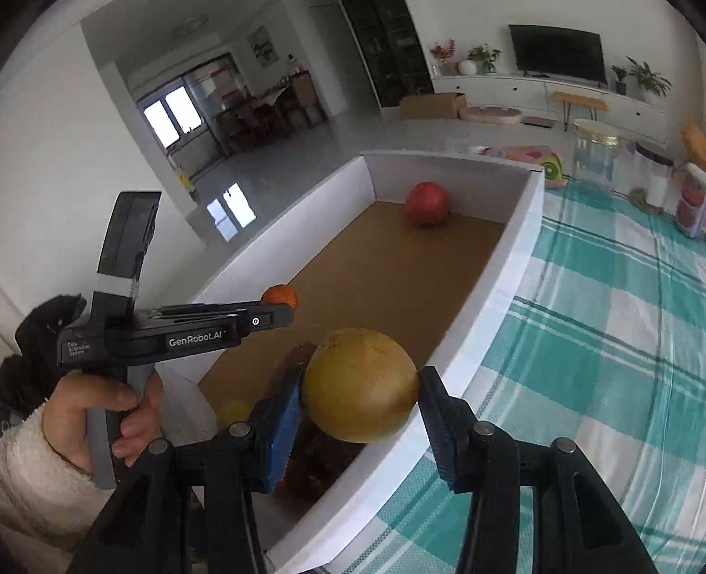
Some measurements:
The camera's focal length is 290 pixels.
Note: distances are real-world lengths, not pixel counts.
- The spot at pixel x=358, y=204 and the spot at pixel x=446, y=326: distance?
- 28.8 cm.
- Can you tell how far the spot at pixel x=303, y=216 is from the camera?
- 41.7 cm.
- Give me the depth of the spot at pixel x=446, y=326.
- 29.5 cm.
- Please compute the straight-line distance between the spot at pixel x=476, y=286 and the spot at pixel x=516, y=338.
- 11.0 cm.
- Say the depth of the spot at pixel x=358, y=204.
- 49.2 cm.
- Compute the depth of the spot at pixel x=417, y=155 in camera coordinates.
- 39.3 cm.
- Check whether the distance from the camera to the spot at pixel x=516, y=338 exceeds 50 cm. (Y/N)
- N.
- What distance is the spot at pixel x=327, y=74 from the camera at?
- 340.6 cm.
